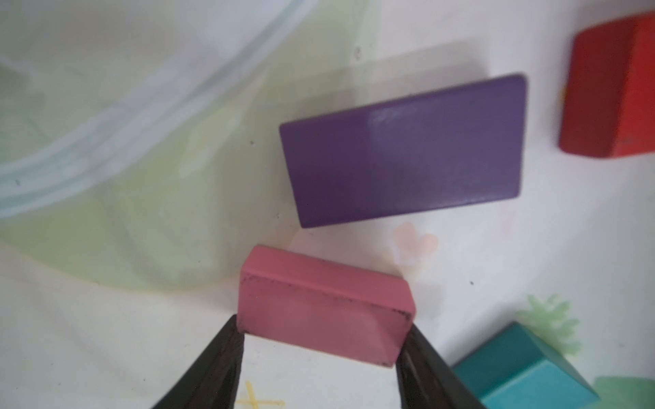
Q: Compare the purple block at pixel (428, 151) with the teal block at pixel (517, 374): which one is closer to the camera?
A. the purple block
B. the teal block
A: A
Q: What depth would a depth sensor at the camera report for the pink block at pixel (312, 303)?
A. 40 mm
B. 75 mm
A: B
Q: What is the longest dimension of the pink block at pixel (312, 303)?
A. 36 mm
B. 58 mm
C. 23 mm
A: B
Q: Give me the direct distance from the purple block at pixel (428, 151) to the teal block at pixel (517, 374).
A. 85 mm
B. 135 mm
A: A
